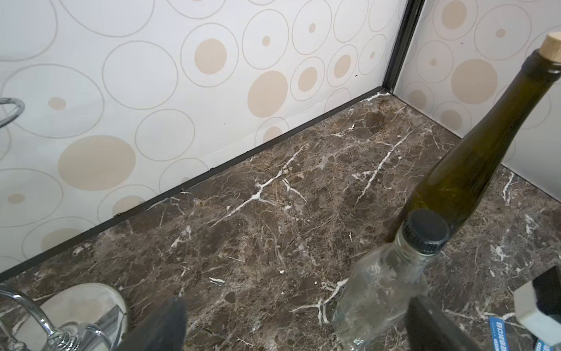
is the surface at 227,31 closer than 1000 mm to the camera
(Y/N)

Y

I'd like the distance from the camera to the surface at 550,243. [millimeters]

about 450 mm

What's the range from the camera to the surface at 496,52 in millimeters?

about 543 mm

